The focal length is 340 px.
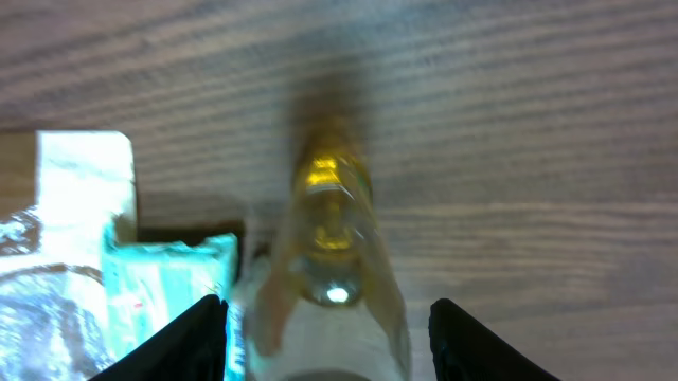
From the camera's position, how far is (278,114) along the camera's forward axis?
0.620 feet

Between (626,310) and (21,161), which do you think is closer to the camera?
(21,161)

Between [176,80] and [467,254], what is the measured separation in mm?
199

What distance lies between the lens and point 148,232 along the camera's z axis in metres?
0.21

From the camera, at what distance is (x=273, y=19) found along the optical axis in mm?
174

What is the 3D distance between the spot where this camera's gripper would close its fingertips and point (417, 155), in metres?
0.12

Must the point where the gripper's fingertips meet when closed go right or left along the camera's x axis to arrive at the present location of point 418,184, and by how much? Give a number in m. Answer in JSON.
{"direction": "right", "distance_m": 0.049}

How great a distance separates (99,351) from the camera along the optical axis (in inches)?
8.45

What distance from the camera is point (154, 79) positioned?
18.3cm

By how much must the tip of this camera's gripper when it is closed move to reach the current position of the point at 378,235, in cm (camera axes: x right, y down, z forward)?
(2.6, -0.6, 11.7)

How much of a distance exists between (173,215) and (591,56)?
0.823 feet

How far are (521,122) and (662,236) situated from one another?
0.12 m

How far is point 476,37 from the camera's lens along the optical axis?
0.578 ft

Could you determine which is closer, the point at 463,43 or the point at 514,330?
the point at 463,43

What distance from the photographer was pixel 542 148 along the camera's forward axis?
19.4 cm

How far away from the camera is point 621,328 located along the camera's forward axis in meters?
0.23

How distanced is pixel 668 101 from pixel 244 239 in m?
0.25

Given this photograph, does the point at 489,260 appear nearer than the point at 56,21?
No

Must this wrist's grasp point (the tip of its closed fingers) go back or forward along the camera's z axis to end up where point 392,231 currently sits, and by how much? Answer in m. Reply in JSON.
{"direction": "forward", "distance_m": 0.116}

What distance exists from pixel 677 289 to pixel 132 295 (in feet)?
1.11

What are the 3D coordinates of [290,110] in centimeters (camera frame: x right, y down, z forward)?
(-2.5, -4.3, 18.8)

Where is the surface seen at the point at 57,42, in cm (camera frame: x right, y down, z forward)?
(-14.5, -7.6, 17.7)

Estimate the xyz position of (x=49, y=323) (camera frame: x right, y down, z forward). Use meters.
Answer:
(-0.170, 0.080, 0.202)

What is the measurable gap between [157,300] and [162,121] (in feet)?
0.33

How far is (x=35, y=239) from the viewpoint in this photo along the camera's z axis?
18.5 centimetres
